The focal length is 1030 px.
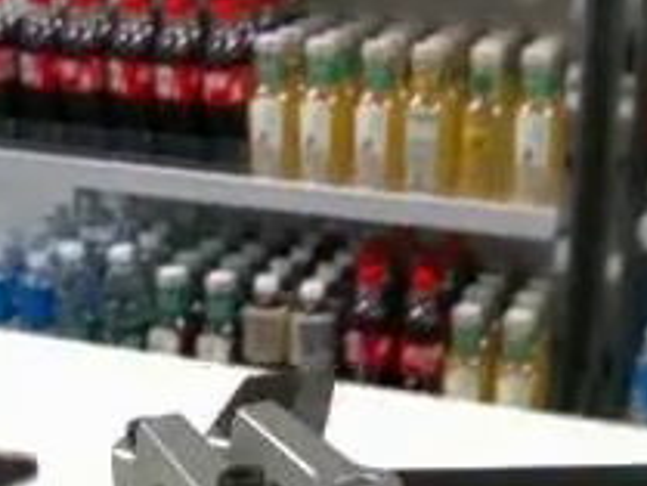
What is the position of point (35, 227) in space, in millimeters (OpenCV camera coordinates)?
(-444, -29, 1742)

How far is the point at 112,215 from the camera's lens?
5.826 ft

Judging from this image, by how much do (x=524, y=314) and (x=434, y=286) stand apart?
0.13m

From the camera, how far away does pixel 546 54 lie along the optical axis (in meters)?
1.27

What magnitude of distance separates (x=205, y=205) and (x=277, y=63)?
1.310 feet

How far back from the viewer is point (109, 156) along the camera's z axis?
1497mm

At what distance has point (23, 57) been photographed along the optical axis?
1528 mm

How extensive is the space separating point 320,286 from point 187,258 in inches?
9.35

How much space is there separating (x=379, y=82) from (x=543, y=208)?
0.27 metres

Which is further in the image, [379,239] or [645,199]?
[379,239]

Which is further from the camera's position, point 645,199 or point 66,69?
point 66,69

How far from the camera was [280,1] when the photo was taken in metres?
1.52

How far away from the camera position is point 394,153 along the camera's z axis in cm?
135.3

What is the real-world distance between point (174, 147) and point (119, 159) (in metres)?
0.08

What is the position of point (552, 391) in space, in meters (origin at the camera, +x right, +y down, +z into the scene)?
(0.287, 0.186, 1.272)

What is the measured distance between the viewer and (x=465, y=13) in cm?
156.7

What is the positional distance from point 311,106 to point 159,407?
2.732 feet

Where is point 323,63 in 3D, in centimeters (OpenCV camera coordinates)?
(0.3, -23.8, 137.0)

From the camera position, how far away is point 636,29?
1.11 meters

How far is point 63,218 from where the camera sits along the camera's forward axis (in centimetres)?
174.8
